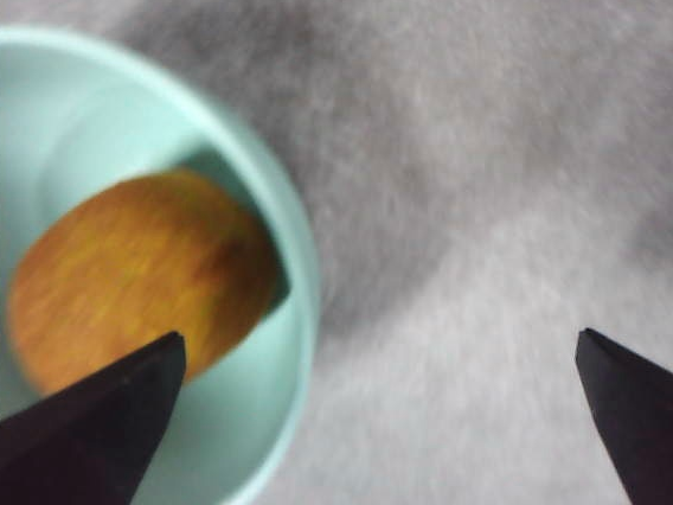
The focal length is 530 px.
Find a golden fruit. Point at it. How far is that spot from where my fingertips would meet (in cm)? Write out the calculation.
Where the fingertips would meet: pixel (384, 347), depth ≈ 12.3 cm
Golden fruit: pixel (139, 280), depth ≈ 12.4 cm
Forward = object depth - fingertip depth = 12.4 - 12.3 = 0.1 cm
Right of the fingertips ≈ -5.7 cm
Down from the fingertips ≈ -1.5 cm
Distance = sqrt(forward^2 + right^2 + down^2) = sqrt(0.1^2 + (-5.7)^2 + (-1.5)^2) = 5.9 cm
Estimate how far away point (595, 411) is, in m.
0.113
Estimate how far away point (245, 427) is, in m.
0.145
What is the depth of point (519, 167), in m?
0.151
